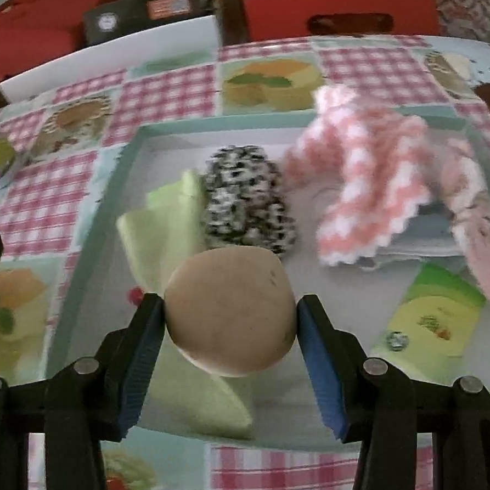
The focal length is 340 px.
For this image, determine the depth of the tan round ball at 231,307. 10.8 centimeters
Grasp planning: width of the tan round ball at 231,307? 4.5 centimeters
